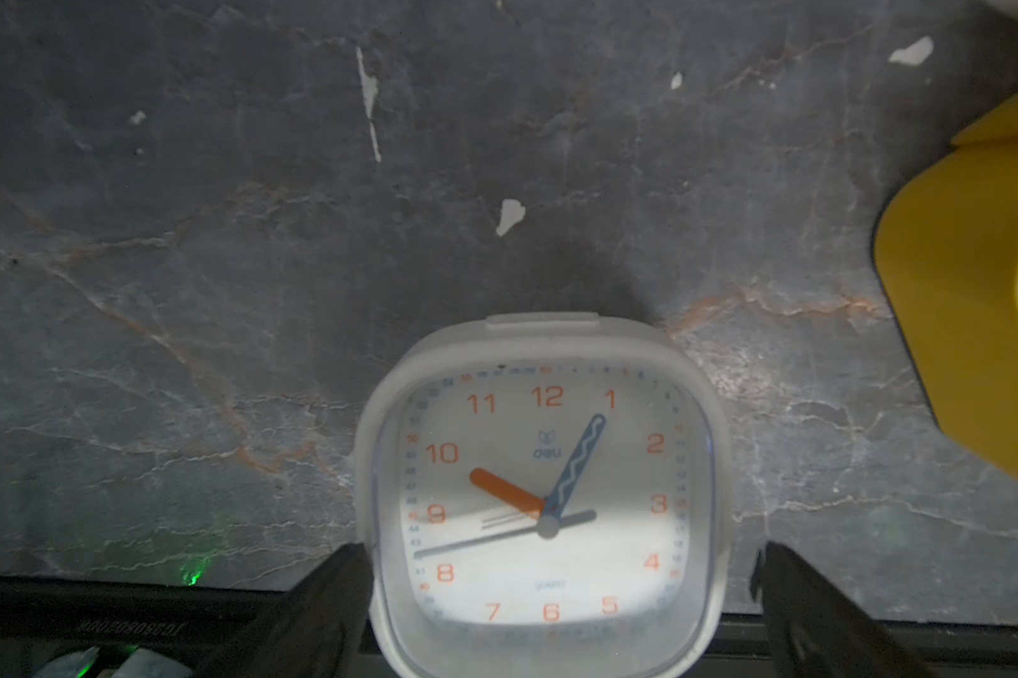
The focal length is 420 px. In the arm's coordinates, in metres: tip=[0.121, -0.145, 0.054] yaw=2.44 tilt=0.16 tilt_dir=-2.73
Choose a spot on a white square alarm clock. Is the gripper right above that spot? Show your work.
White square alarm clock: at (545, 493)
Where the gripper would land: (561, 505)
Error right in the image ≈ -0.004 m
Error up in the image ≈ 0.003 m
Image right, in the arm's axes = (cos(yaw), sin(yaw)) = (cos(2.44), sin(2.44)) = (-0.764, 0.645)
Image up, in the arm's axes = (-sin(yaw), cos(yaw)) = (-0.645, -0.764)
Move = error right * image right + error up * image up = -0.004 * (-0.764, 0.645) + 0.003 * (-0.645, -0.764) = (0.001, -0.005) m
Target = tip + move = (0.121, -0.145) + (0.001, -0.005) = (0.122, -0.150) m
Distance to move = sqrt(0.001^2 + (-0.005)^2) = 0.005 m
Lined up (within 0.02 m)? 0.005 < 0.02, so yes
